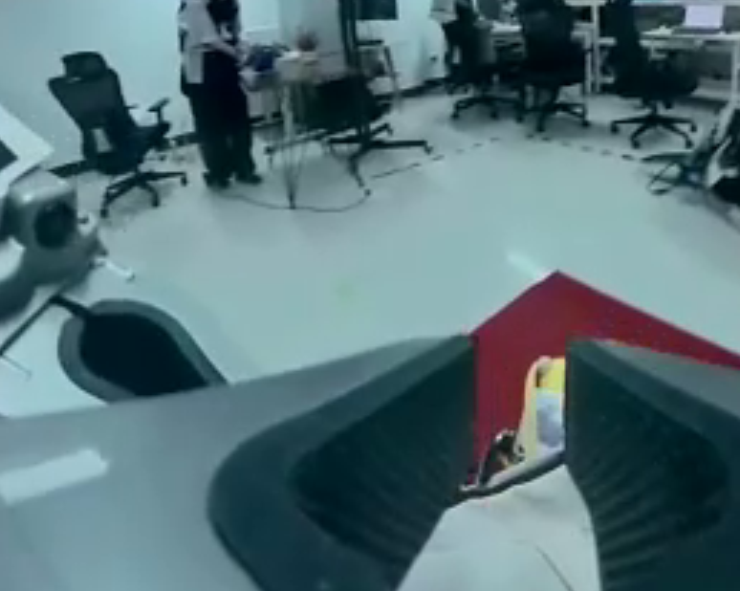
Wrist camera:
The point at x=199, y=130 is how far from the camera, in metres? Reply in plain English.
The camera is 2.86 metres from the point at x=199, y=130.
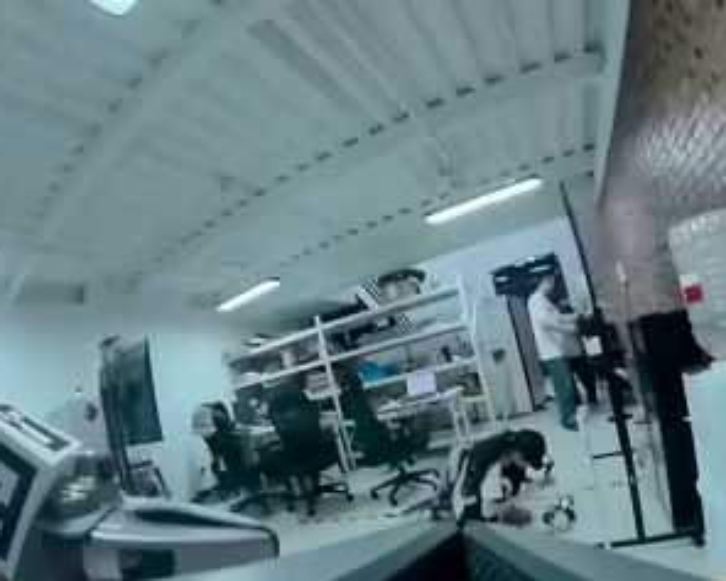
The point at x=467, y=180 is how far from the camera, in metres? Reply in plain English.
The camera is 3.84 metres from the point at x=467, y=180.
